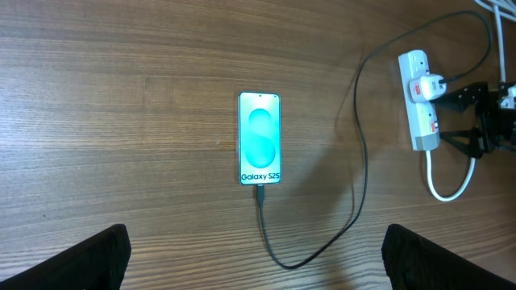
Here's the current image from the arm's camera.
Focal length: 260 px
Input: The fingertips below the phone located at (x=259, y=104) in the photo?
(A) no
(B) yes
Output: B
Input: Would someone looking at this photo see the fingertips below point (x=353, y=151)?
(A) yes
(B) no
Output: A
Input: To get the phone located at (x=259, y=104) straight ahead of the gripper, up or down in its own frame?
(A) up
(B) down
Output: B
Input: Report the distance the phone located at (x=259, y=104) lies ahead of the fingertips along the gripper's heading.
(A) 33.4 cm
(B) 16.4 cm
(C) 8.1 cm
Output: A
